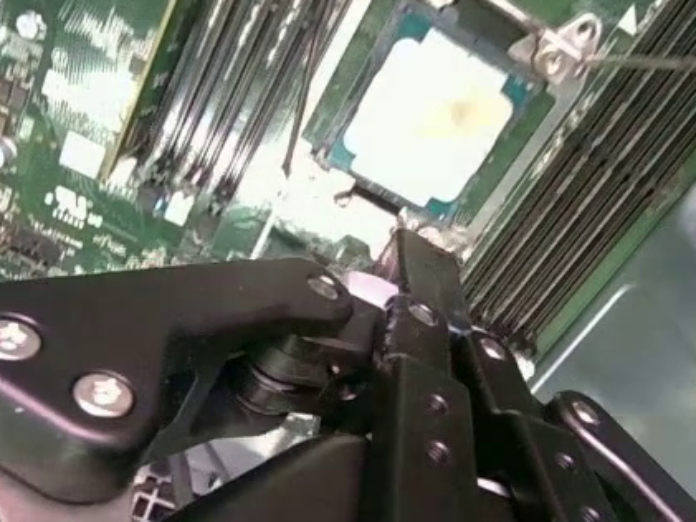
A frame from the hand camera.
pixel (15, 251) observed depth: 9.7 inches.
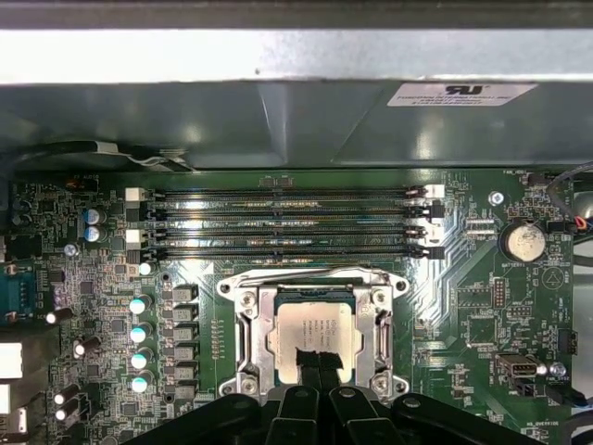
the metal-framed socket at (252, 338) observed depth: 7.7 inches.
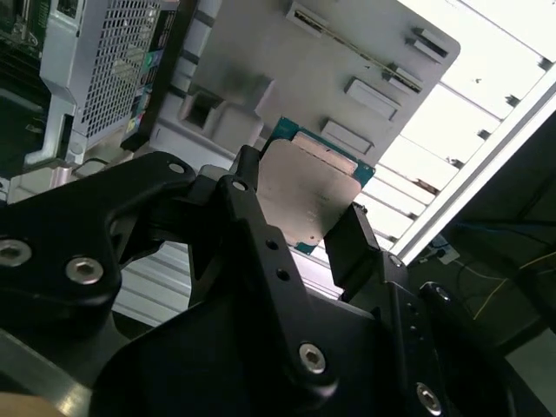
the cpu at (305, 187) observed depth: 5.6 inches.
